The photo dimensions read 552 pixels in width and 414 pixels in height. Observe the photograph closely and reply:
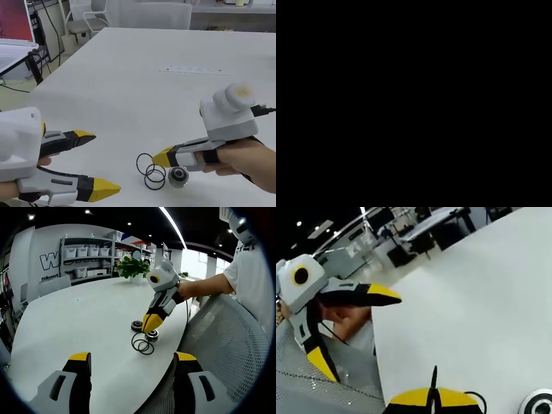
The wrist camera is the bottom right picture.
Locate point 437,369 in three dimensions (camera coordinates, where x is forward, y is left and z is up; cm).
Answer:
(19.7, -2.9, -7.6)

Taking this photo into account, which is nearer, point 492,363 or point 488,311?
point 492,363

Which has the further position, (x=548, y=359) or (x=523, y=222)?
(x=523, y=222)

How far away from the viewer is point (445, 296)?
313mm

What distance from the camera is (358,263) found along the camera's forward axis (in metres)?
4.46

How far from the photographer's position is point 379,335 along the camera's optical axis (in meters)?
0.34

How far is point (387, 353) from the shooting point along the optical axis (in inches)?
10.97

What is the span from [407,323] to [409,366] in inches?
4.04

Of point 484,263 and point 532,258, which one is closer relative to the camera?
point 532,258

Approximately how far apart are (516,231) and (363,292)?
1.444 ft

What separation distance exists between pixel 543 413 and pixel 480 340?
123 mm

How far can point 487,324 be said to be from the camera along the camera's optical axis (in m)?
0.20

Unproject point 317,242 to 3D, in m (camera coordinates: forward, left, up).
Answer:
(3.774, 2.827, 1.905)

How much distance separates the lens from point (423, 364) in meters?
0.22

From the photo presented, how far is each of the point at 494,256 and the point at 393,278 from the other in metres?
2.62

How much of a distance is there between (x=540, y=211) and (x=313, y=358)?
783 mm

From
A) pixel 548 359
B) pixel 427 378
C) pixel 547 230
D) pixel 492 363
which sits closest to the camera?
pixel 548 359

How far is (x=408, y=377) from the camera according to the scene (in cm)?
21.4

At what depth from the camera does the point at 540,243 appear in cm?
26.2

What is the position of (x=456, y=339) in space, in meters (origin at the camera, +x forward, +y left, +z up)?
(0.216, -0.058, -0.041)

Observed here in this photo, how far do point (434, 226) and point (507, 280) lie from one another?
0.38 metres

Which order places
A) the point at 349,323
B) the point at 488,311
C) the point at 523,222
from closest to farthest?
the point at 488,311, the point at 523,222, the point at 349,323

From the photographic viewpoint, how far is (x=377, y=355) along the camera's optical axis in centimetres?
29.1
